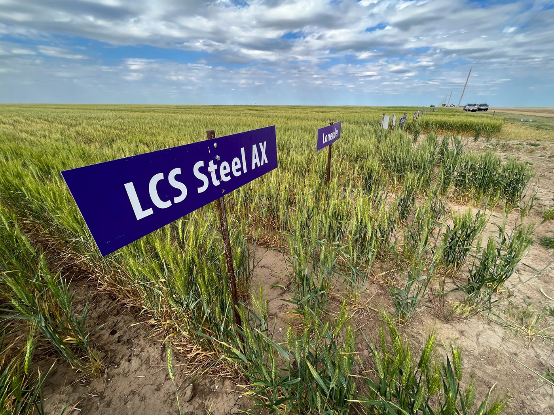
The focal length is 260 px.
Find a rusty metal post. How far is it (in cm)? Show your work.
Location: (228, 247)
Endpoints: (209, 129), (242, 340)
Span in the image = sqrt((242 - 209)^2 + (340 - 129)^2) = 214 px
Actual span: about 60.0 cm
Depth = focal length * actual span / span in the image = 260 * 60.0 / 214 = 72.9 cm
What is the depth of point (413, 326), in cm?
92.1
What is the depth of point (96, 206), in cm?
44.5
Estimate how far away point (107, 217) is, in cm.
46.2
